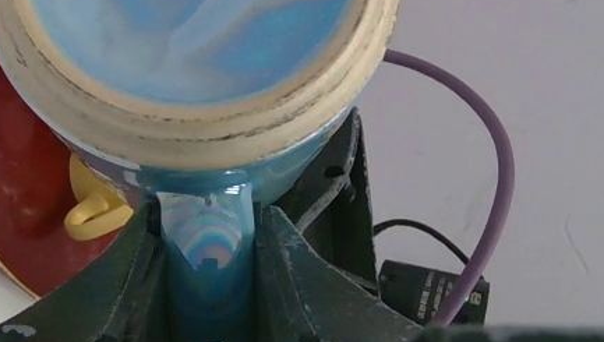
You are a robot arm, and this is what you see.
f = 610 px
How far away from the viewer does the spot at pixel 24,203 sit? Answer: 40.0 cm
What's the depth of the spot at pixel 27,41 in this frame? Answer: 10.0 cm
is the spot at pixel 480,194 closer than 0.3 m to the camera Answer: nope
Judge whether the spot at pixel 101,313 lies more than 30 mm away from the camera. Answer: yep
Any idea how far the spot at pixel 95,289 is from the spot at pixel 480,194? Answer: 58.7 cm
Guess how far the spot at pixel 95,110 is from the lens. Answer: 10.0 cm
